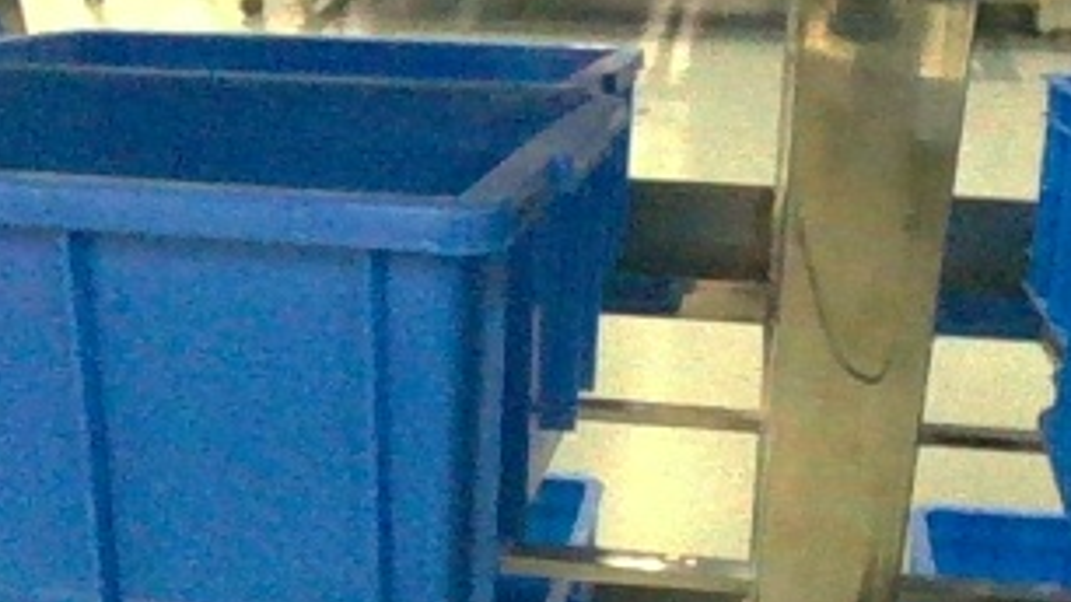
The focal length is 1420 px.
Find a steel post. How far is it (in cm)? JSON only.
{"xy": [866, 337], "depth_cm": 34.9}
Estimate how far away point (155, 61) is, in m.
1.077
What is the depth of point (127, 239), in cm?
45.3
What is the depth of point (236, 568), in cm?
49.2
